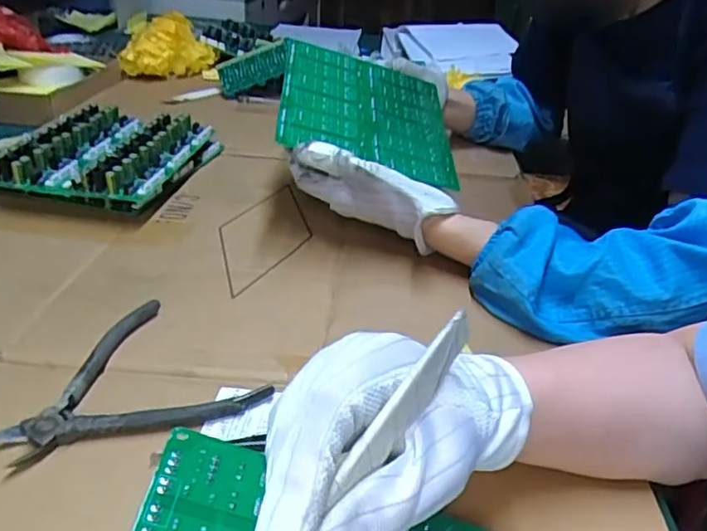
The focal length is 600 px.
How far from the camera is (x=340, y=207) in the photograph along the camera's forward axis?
0.523 meters

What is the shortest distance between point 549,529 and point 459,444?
0.402 ft

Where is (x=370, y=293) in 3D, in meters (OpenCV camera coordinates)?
(0.014, 0.023, 0.495)

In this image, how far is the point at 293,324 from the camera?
45.0 centimetres

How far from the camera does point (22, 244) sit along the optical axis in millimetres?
533

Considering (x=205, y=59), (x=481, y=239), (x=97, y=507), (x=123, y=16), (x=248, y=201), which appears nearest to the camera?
(x=97, y=507)

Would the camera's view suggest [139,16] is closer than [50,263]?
No

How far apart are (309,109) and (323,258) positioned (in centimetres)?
14.3

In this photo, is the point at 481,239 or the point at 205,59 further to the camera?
the point at 205,59

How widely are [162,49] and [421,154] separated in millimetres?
576

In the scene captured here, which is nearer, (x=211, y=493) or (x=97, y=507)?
(x=211, y=493)

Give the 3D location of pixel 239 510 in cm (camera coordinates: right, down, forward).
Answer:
(-4.4, 9.6, 23.7)

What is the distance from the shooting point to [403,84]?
667 mm

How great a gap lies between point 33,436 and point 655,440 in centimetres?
34.0

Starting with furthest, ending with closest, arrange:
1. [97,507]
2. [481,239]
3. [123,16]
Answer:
[123,16], [481,239], [97,507]

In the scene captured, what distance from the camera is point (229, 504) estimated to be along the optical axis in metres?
0.237

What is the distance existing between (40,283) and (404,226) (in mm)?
291

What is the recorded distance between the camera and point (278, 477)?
19.0cm

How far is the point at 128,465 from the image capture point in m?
0.334

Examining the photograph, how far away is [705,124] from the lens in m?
0.470

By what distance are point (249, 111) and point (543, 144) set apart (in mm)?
435

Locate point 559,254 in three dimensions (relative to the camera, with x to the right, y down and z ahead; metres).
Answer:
(0.164, -0.009, 0.464)

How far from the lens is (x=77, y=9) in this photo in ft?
4.449
